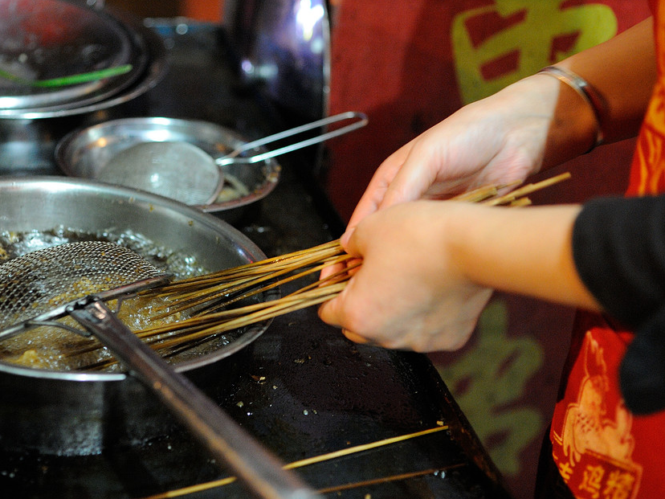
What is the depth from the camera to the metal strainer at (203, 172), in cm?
131.9
